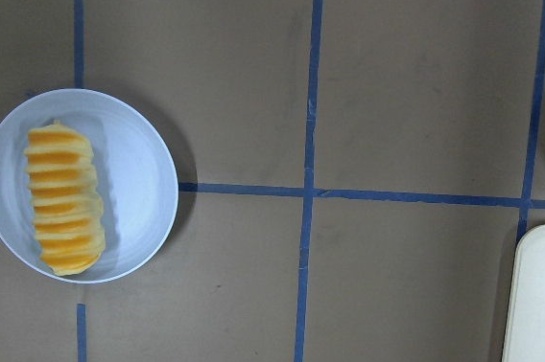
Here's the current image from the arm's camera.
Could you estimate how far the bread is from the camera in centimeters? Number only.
43.8

